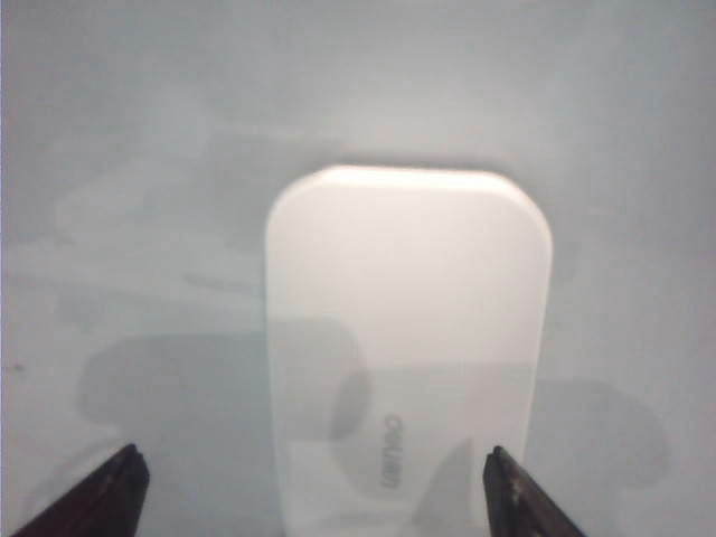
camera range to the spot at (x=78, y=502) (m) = 0.085
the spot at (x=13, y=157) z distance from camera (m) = 0.154
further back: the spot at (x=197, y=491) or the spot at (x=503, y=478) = spot at (x=197, y=491)
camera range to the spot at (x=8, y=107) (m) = 0.148
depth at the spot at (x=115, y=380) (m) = 0.180
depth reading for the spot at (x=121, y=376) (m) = 0.180
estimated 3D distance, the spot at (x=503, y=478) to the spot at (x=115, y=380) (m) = 0.141
